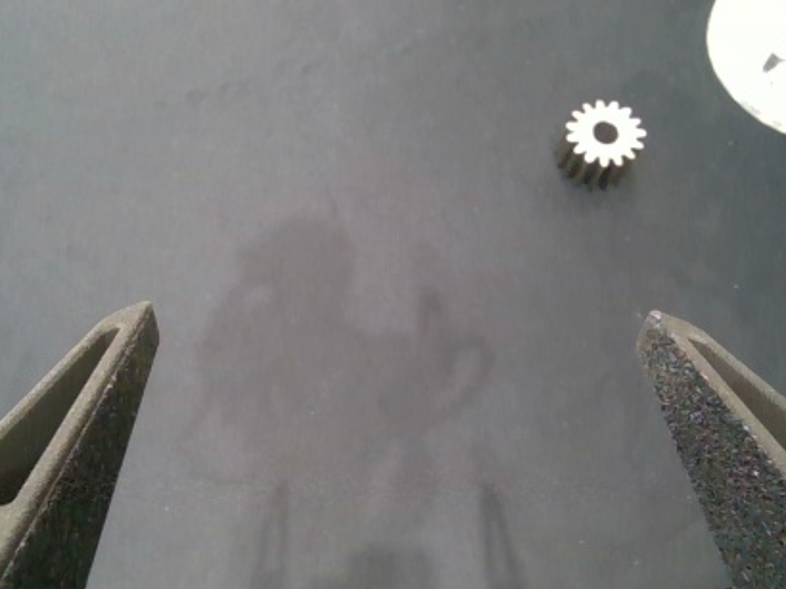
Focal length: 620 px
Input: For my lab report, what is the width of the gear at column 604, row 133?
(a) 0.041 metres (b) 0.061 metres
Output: a
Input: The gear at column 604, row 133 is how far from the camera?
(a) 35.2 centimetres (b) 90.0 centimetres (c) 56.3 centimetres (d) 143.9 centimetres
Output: a
